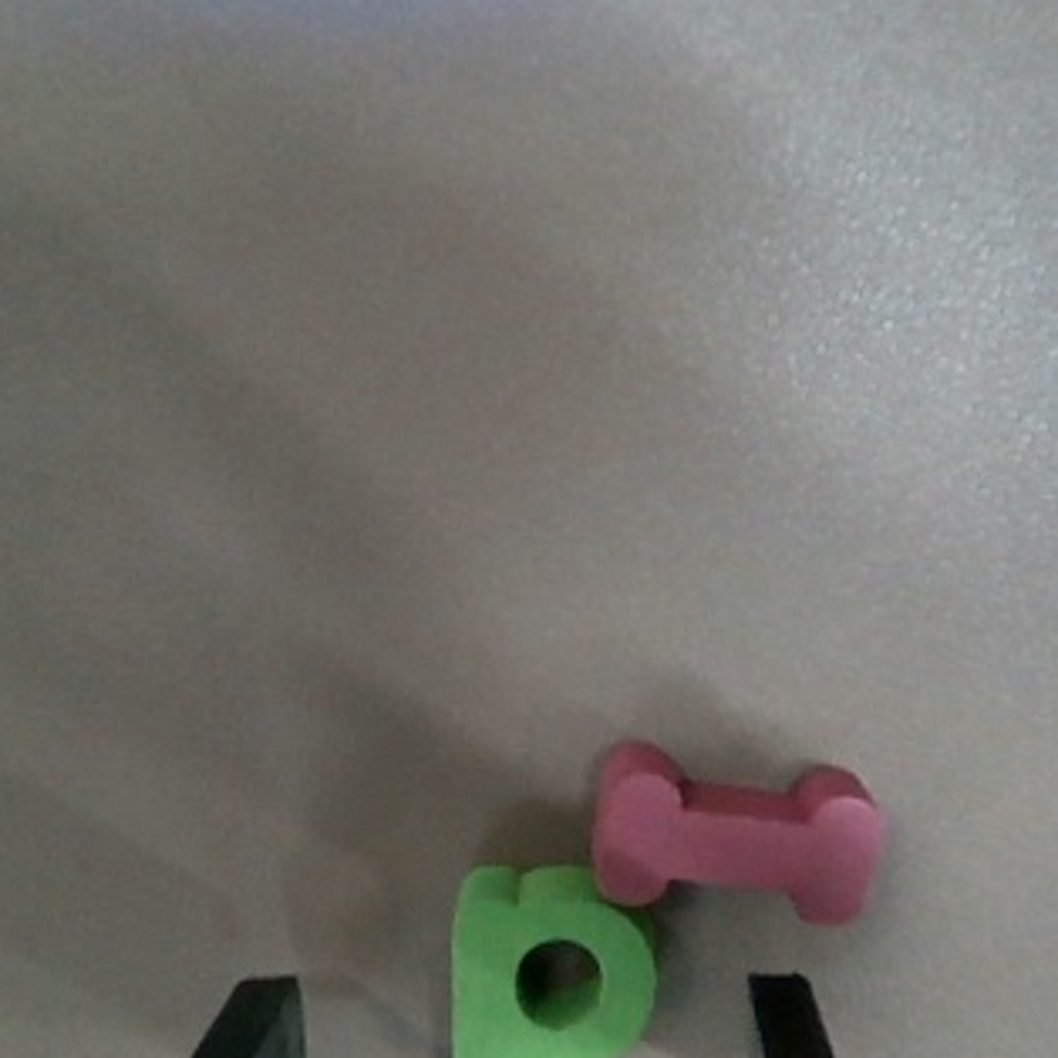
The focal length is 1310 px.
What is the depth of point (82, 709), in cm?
14.9
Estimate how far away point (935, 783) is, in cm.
15.5
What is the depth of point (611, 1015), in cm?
15.4
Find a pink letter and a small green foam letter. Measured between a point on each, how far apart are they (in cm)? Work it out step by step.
Pink letter: at (739, 830), depth ≈ 14.8 cm
Small green foam letter: at (547, 999), depth ≈ 15.9 cm
Difference across the image ≈ 3.2 cm
Depth difference = 15.9 − 14.8 = 1.1 cm
Distance = √(difference across the image² + depth difference²) = √(3.2² + 1.1²) = 3.4 cm
